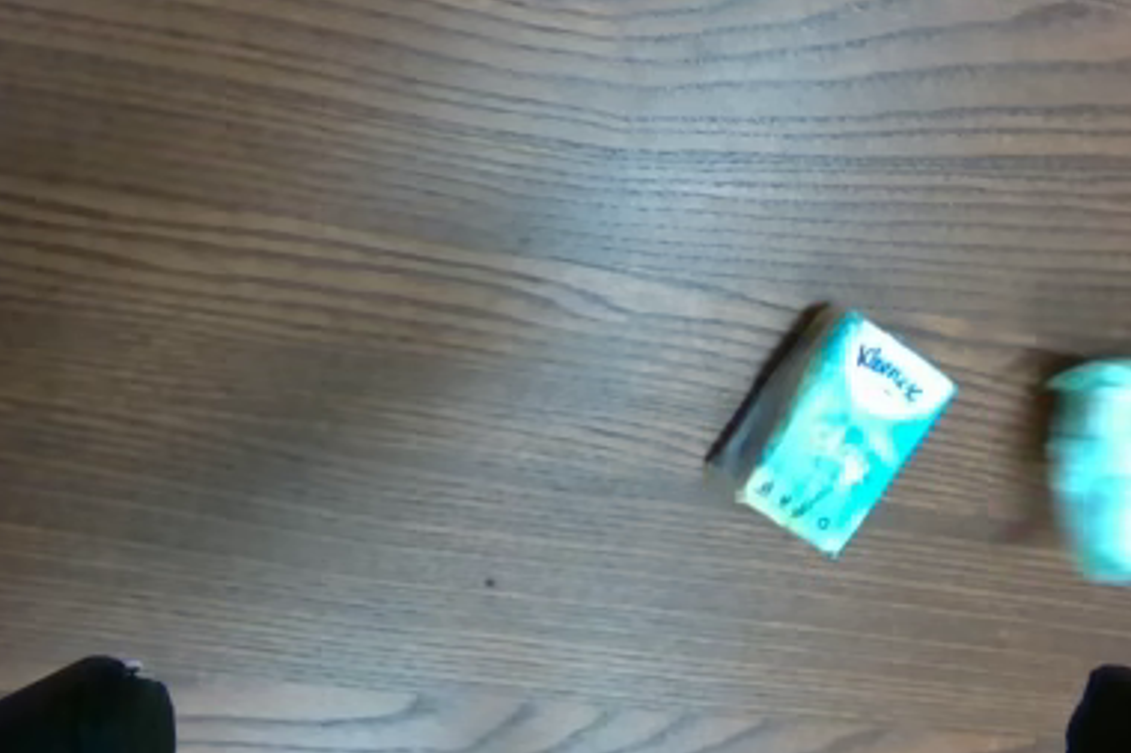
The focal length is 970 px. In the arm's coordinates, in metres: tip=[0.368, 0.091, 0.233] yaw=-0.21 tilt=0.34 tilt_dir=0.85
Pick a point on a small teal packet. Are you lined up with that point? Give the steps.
Small teal packet: at (834, 421)
Spot straight below the gripper: (488, 346)
Gap right in the picture ≈ 0.113 m
Gap up in the picture ≈ -0.023 m
Picture right, in the arm's axes = (cos(yaw), sin(yaw)) = (cos(-0.21), sin(-0.21)) = (0.978, -0.208)
Picture up, in the arm's axes = (-sin(yaw), cos(yaw)) = (0.208, 0.978)
Move = gap right * picture right + gap up * picture up = 0.113 * (0.978, -0.208) + (-0.023) * (0.208, 0.978) = (0.106, -0.046) m
Target = tip + move = (0.368, 0.091) + (0.106, -0.046) = (0.474, 0.045) m
Distance to move = sqrt(0.106^2 + (-0.046)^2) = 0.116 m
Lined up (within 0.02 m)? 0.116 >= 0.02, so no
